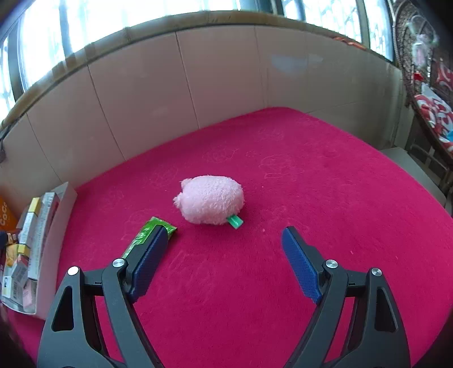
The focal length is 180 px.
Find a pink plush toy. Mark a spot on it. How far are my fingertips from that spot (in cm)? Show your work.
Where the fingertips would meet: at (226, 234), depth ≈ 12.9 cm
Pink plush toy: at (206, 199), depth ≈ 18.1 cm
Ahead = object depth − fingertip depth = 18.1 − 12.9 = 5.2 cm
Right of the fingertips ≈ -2.0 cm
Down from the fingertips ≈ -2.2 cm
Straight-line distance = √(ahead² + right² + down²) = √(5.2² + (-2.0)² + (-2.2)²) = 6.0 cm
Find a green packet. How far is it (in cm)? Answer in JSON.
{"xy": [153, 220], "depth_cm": 21.6}
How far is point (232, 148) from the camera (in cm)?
31.9
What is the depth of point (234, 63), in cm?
34.6
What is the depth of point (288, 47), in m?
0.362
